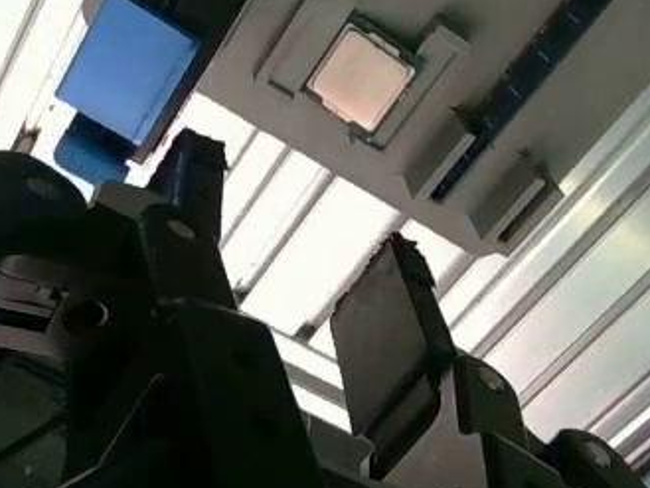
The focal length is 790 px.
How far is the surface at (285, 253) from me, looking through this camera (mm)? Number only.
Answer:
369
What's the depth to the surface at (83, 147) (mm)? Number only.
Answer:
167
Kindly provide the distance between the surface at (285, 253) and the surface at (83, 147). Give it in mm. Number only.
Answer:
206
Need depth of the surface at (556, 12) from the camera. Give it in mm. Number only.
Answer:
313
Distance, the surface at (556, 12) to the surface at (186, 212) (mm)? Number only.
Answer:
233
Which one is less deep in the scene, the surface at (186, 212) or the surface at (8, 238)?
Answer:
surface at (8, 238)
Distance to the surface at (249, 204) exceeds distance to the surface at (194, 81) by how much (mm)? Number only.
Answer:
190
